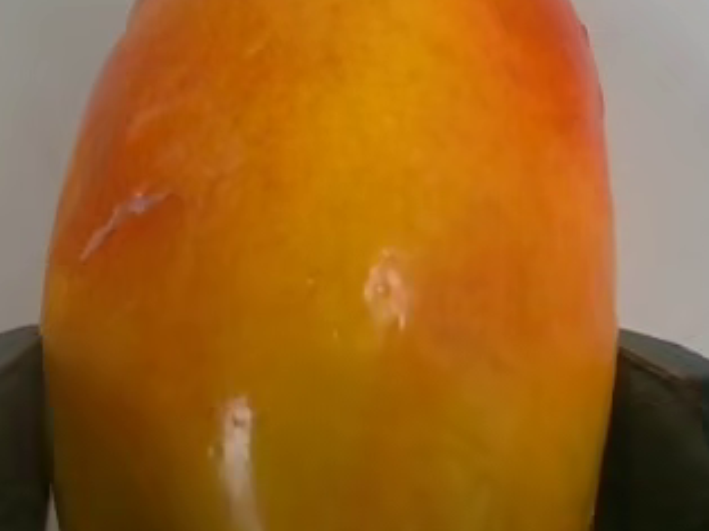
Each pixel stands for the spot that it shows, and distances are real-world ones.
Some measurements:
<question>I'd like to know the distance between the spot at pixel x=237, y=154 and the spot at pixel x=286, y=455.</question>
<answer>Roughly 2.5 cm.</answer>
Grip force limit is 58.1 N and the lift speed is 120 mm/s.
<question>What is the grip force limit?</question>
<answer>58.1 N</answer>
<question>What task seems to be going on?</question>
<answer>Gripping or picking up a fruit</answer>
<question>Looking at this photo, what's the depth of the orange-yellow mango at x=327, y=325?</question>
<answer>Looks like 6.7 cm.</answer>
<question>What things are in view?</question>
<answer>A mango-like fruit, two dark gripper fingers, a plain pale background</answer>
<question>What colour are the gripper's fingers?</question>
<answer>The gripper's fingers are dark grey or black.</answer>
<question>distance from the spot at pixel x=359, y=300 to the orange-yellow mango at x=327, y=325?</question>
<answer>About 0.3 cm, straight-line.</answer>
